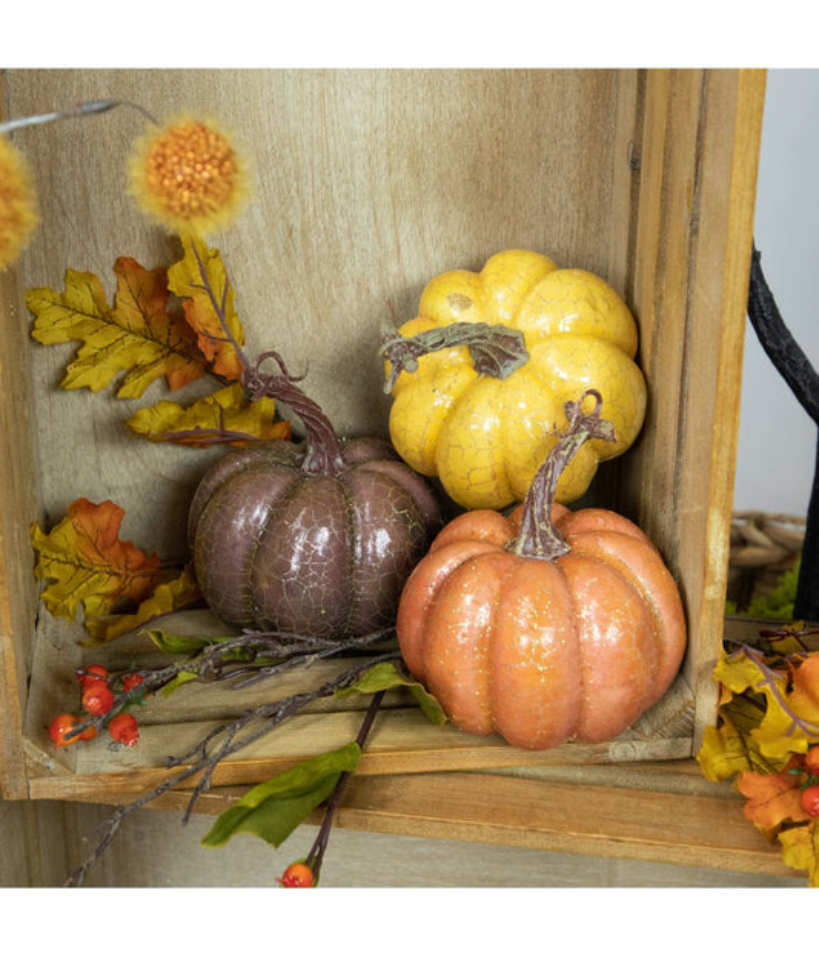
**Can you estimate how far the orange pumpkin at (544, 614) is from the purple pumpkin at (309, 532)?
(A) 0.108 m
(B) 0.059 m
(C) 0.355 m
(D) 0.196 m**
A

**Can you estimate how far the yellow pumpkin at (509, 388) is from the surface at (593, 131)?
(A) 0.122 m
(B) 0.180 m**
A

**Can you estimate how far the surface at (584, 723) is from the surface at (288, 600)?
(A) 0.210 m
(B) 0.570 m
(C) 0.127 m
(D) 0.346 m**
C

